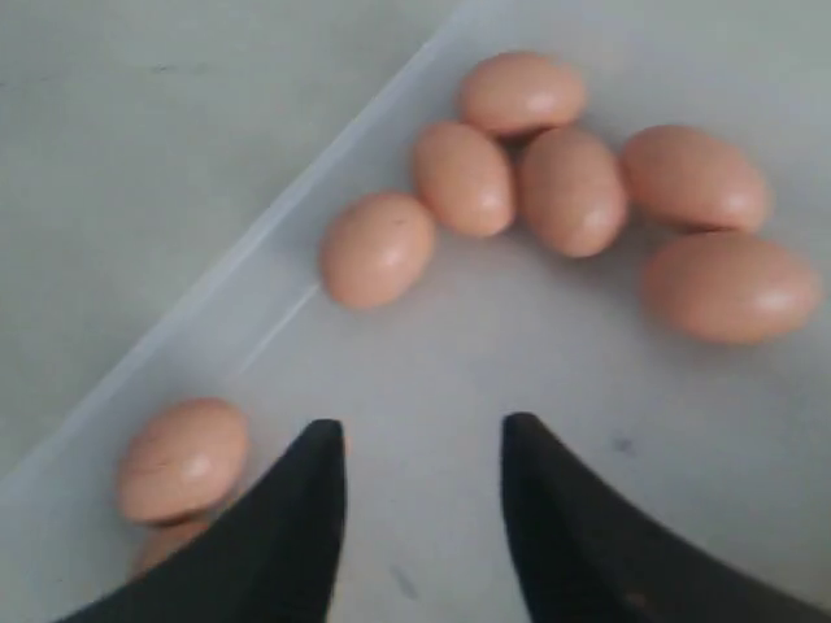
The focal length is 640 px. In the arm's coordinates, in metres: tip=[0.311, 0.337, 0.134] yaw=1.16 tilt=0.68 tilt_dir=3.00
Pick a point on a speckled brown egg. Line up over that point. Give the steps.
Speckled brown egg: pixel (183, 464)
Where the gripper would land: (485, 476)
Error right in the image ≈ -0.109 m
Error up in the image ≈ 0.003 m
Image right, in the arm's axes = (cos(yaw), sin(yaw)) = (cos(1.16), sin(1.16)) = (0.399, 0.917)
Image up, in the arm's axes = (-sin(yaw), cos(yaw)) = (-0.917, 0.399)
Move = error right × image right + error up × image up = -0.109 × (0.399, 0.917) + 0.003 × (-0.917, 0.399) = (-0.046, -0.099) m
Target = tip + move = (0.311, 0.337) + (-0.046, -0.099) = (0.265, 0.238) m
Distance to move = √((-0.046)² + (-0.099)²) = 0.109 m
Already lined up (within 0.02 m)? 0.109 ≥ 0.02, so no
